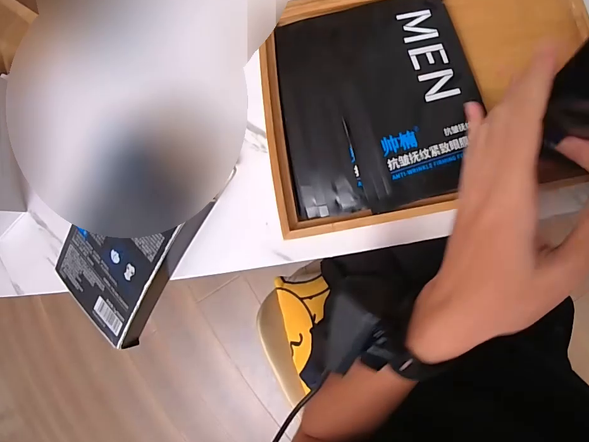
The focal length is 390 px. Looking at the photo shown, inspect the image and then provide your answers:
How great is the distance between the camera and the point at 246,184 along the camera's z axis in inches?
12.45

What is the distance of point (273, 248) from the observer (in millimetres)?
310

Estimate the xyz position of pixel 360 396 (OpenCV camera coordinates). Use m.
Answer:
(0.045, 0.143, 0.292)

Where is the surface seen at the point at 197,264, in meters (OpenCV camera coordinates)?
(-0.085, 0.037, 0.329)

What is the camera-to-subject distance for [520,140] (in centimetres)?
15.9

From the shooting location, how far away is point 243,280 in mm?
1203

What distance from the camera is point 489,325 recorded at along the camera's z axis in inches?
7.55

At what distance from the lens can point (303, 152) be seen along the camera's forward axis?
0.933 ft

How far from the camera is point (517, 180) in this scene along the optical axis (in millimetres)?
164

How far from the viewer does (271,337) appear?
25.36 inches

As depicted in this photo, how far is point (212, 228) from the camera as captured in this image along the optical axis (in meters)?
0.325

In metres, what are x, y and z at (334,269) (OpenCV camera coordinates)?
(0.057, 0.071, 0.571)
